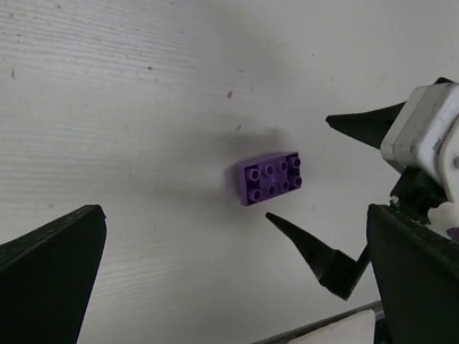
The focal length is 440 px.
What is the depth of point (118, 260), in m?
0.289
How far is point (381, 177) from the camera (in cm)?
50.2
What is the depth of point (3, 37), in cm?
23.5
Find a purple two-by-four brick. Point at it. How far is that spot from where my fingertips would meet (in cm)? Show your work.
Where the fingertips would meet: at (232, 214), depth ≈ 14.9 cm
Purple two-by-four brick: at (273, 175), depth ≈ 35.1 cm
Ahead = object depth − fingertip depth = 35.1 − 14.9 = 20.2 cm
Right of the fingertips ≈ 2.4 cm
Down from the fingertips ≈ -0.8 cm
Straight-line distance = √(ahead² + right² + down²) = √(20.2² + 2.4² + (-0.8)²) = 20.4 cm
